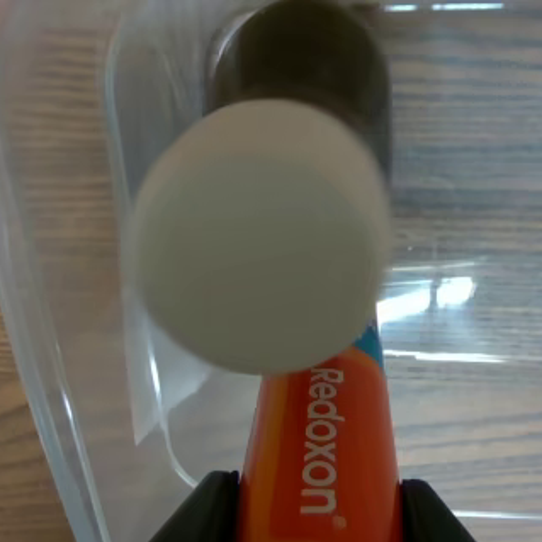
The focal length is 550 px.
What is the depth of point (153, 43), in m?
0.155
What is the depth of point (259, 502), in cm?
8.3
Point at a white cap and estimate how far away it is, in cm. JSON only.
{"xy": [260, 240], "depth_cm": 5.5}
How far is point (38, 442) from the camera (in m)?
0.231
